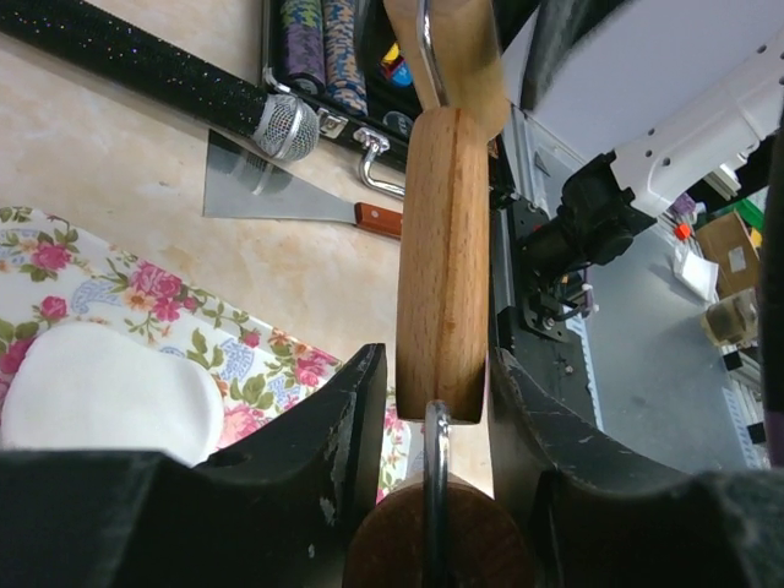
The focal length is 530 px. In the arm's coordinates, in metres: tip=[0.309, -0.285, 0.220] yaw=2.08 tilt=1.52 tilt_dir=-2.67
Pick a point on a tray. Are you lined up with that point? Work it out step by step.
Tray: at (26, 276)
Going straight down, the gripper lands at: (433, 362)
Error right in the picture: about -0.125 m
Error up in the picture: about 0.102 m
Picture right, in the arm's axes = (cos(yaw), sin(yaw)) = (cos(2.08), sin(2.08)) = (-0.487, 0.873)
Picture up, in the arm's axes = (-sin(yaw), cos(yaw)) = (-0.873, -0.487)
Move = error right * picture right + error up * picture up = -0.125 * (-0.487, 0.873) + 0.102 * (-0.873, -0.487) = (-0.028, -0.159) m
New position = tip + move = (0.309, -0.285) + (-0.028, -0.159) = (0.281, -0.444) m
Distance to move = sqrt((-0.028)^2 + (-0.159)^2) = 0.161 m
Lined up (within 0.02 m)? 0.161 >= 0.02, so no
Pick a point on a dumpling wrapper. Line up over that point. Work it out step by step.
Dumpling wrapper: at (105, 395)
Going straight down, the gripper lands at: (433, 362)
Error right in the picture: about -0.069 m
Error up in the picture: about 0.047 m (measured parallel to the ground, though from here the point appears below the landing spot)
Picture right, in the arm's axes = (cos(yaw), sin(yaw)) = (cos(2.08), sin(2.08)) = (-0.487, 0.873)
Picture up, in the arm's axes = (-sin(yaw), cos(yaw)) = (-0.873, -0.487)
Move = error right * picture right + error up * picture up = -0.069 * (-0.487, 0.873) + 0.047 * (-0.873, -0.487) = (-0.007, -0.083) m
New position = tip + move = (0.309, -0.285) + (-0.007, -0.083) = (0.302, -0.368) m
Distance to move = sqrt((-0.007)^2 + (-0.083)^2) = 0.083 m
Already lined up (within 0.02 m)? 0.083 >= 0.02, so no
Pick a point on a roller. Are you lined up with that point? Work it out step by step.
Roller: at (445, 245)
Going straight down, the gripper lands at: (433, 362)
Error right in the picture: about -0.015 m (measured parallel to the ground, though from here the point appears right of the landing spot)
Error up in the picture: about 0.019 m
Picture right, in the arm's axes = (cos(yaw), sin(yaw)) = (cos(2.08), sin(2.08)) = (-0.487, 0.873)
Picture up, in the arm's axes = (-sin(yaw), cos(yaw)) = (-0.873, -0.487)
Move = error right * picture right + error up * picture up = -0.015 * (-0.487, 0.873) + 0.019 * (-0.873, -0.487) = (-0.009, -0.022) m
New position = tip + move = (0.309, -0.285) + (-0.009, -0.022) = (0.300, -0.307) m
Distance to move = sqrt((-0.009)^2 + (-0.022)^2) = 0.024 m
Lined up (within 0.02 m)? 0.024 >= 0.02, so no
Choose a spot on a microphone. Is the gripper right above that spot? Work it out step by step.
Microphone: at (66, 27)
Going straight down, the gripper lands at: (433, 362)
Error right in the picture: about -0.170 m
Error up in the picture: about 0.263 m
Picture right, in the arm's axes = (cos(yaw), sin(yaw)) = (cos(2.08), sin(2.08)) = (-0.487, 0.873)
Picture up, in the arm's axes = (-sin(yaw), cos(yaw)) = (-0.873, -0.487)
Move = error right * picture right + error up * picture up = -0.170 * (-0.487, 0.873) + 0.263 * (-0.873, -0.487) = (-0.147, -0.276) m
New position = tip + move = (0.309, -0.285) + (-0.147, -0.276) = (0.162, -0.561) m
Distance to move = sqrt((-0.147)^2 + (-0.276)^2) = 0.313 m
Lined up (within 0.02 m)? 0.313 >= 0.02, so no
